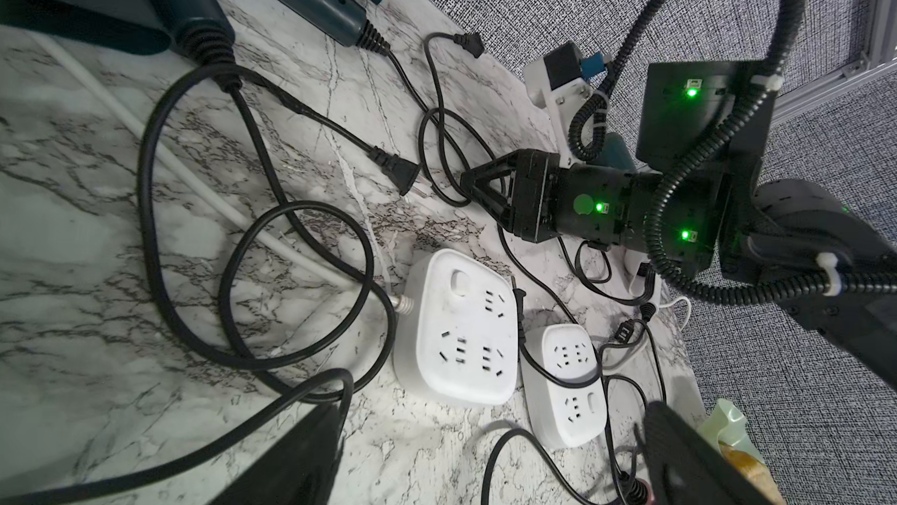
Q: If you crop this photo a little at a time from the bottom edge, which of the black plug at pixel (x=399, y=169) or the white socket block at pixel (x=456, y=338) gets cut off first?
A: the white socket block
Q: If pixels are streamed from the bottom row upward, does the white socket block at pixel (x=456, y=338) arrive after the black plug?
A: no
